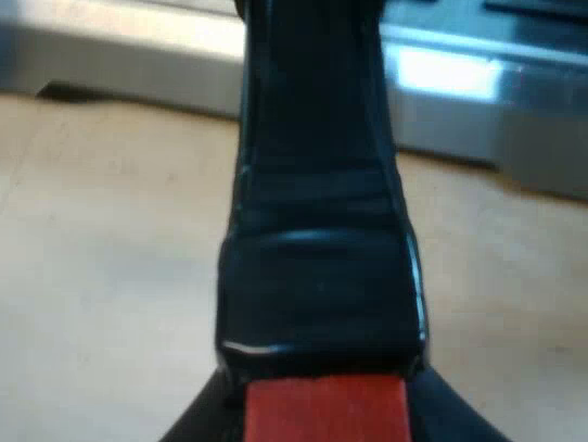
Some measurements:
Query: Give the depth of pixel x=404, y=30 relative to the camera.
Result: 20 cm
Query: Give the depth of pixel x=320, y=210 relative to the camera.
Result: 9 cm
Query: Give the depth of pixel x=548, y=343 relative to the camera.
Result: 22 cm
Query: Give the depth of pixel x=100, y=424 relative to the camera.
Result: 22 cm
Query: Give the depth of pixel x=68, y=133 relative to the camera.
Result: 26 cm
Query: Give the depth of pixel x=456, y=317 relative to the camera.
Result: 23 cm
